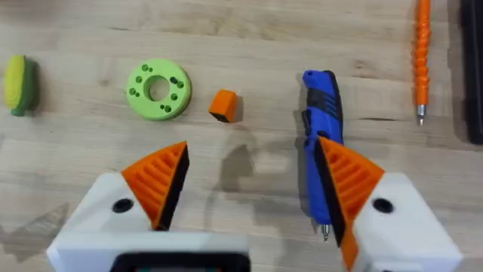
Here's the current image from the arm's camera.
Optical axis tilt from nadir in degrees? 5
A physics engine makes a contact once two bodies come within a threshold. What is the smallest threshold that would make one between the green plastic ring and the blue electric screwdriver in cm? 15.6
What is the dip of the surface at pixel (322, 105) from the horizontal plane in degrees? 10
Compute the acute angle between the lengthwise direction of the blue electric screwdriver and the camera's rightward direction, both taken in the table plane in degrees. 90
